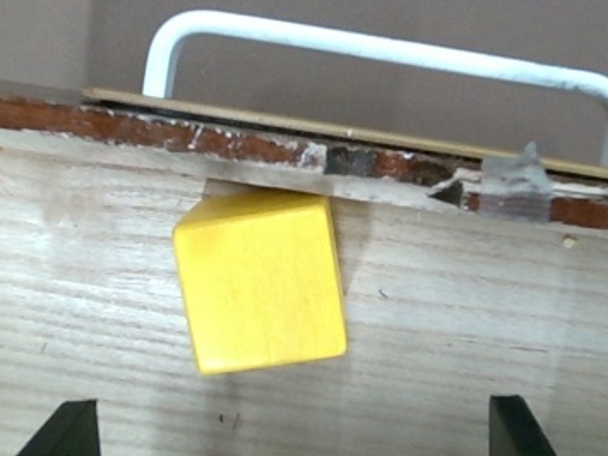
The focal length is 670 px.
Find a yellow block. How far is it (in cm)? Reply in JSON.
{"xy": [256, 252], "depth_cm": 20.4}
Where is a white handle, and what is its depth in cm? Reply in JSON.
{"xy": [202, 21], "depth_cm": 21.3}
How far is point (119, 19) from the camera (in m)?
0.35
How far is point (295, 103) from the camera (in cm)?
36.5
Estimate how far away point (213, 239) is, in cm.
20.3
